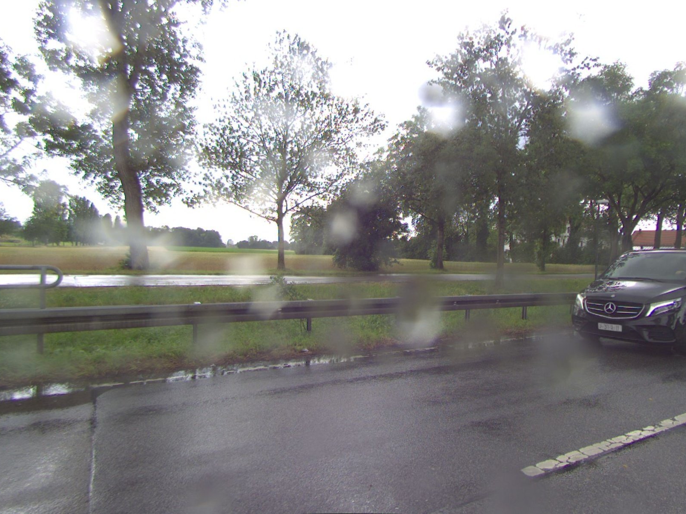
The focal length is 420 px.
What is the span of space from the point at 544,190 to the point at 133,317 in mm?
19331

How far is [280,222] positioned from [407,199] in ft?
39.5

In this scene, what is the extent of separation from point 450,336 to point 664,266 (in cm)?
413

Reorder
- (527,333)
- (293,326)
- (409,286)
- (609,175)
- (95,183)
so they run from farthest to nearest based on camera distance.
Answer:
(609,175)
(95,183)
(409,286)
(527,333)
(293,326)

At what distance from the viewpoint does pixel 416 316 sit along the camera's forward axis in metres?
10.4

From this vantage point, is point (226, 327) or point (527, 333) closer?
point (226, 327)

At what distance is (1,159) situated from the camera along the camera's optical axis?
1779 centimetres

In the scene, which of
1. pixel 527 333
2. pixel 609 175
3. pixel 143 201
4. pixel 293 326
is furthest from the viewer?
pixel 609 175

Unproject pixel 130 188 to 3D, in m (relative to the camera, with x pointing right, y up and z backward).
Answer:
(-10.67, 3.34, -21.60)

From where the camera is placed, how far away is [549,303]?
42.8 ft

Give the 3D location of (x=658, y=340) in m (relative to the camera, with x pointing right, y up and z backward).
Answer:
(5.88, -1.50, -7.70)

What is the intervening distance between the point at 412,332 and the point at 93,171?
20.4 meters

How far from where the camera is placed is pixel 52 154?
2003cm

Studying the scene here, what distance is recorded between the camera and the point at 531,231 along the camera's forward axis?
4090 cm

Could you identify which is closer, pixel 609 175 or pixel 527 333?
pixel 527 333

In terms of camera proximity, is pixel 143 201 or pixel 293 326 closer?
pixel 293 326

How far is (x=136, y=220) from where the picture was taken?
22.0 meters

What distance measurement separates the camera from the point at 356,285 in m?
17.2

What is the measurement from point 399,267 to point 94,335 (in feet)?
92.2

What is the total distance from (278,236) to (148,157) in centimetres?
845

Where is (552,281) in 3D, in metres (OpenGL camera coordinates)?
(12.53, -1.40, -24.84)

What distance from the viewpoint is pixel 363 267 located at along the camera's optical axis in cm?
3063

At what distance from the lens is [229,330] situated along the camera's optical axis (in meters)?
8.03
